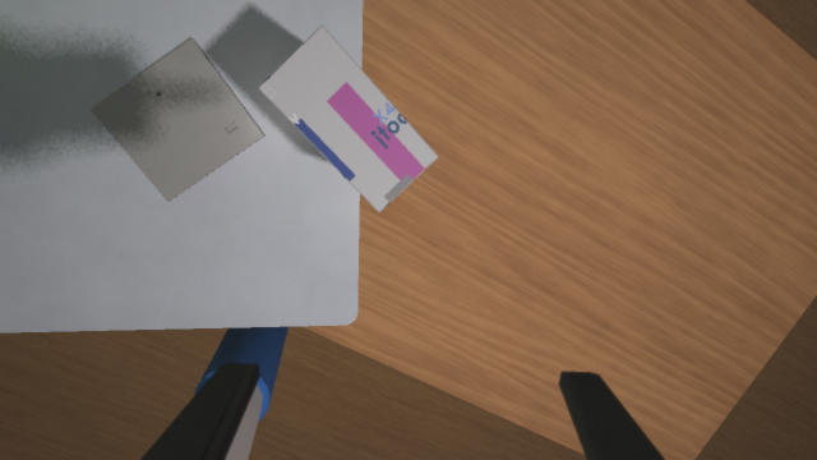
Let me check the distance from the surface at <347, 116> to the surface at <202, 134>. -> approx. 10.2 inches
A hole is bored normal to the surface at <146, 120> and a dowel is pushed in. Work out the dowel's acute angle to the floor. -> approx. 90°
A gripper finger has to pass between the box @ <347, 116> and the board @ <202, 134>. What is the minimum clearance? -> approx. 1.9 inches
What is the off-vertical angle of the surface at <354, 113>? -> approx. 90°
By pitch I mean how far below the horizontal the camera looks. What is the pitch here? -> approx. 74°
